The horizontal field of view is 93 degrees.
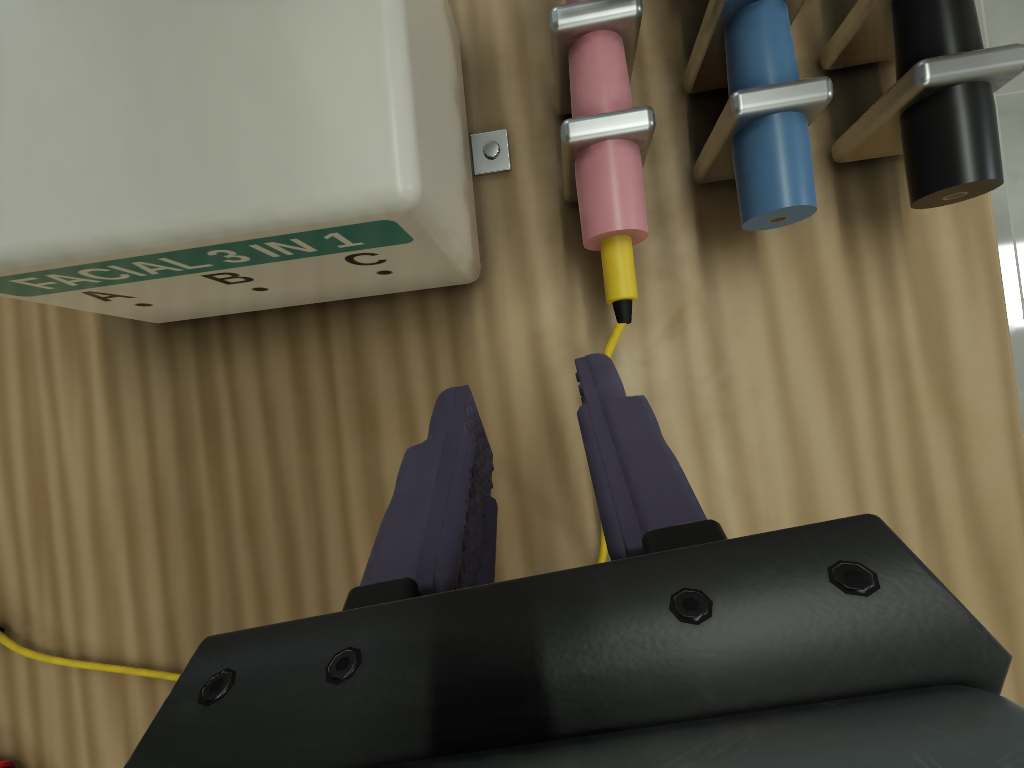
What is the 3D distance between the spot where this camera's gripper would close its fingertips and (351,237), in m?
0.098

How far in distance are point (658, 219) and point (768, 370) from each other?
3.96 inches

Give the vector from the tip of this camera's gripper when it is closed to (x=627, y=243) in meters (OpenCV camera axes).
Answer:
(0.045, -0.070, 0.061)

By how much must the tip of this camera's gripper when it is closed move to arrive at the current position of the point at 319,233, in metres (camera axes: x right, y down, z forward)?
(-0.077, -0.063, 0.025)

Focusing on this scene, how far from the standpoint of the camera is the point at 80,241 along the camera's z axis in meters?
0.177

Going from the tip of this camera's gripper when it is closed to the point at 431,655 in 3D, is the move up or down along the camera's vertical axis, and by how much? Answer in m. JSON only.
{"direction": "down", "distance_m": 0.025}

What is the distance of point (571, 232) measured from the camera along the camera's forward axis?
0.273 metres

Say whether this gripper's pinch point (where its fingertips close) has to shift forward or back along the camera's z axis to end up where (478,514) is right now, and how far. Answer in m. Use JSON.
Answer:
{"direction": "back", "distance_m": 0.031}

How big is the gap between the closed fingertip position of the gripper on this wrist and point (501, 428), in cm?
12.4

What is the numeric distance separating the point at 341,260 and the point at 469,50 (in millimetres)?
166

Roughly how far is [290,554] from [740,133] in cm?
32.2

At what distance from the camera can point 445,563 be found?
0.284 feet

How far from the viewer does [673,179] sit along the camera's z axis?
267 mm

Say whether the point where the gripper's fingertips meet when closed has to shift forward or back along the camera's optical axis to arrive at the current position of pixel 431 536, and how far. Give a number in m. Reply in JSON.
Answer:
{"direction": "back", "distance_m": 0.060}

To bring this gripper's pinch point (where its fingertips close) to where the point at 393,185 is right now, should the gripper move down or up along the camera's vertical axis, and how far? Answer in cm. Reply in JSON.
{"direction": "up", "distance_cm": 7.4}

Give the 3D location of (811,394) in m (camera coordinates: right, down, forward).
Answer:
(0.157, 0.006, 0.255)

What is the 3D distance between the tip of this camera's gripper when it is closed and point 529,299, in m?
0.134

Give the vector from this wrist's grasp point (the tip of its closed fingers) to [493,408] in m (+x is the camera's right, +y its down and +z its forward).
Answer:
(-0.017, 0.006, 0.123)

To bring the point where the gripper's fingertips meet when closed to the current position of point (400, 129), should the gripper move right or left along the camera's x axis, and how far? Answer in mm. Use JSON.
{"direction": "left", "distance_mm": 43}

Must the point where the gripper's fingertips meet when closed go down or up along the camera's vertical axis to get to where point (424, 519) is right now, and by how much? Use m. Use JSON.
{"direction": "down", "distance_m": 0.019}
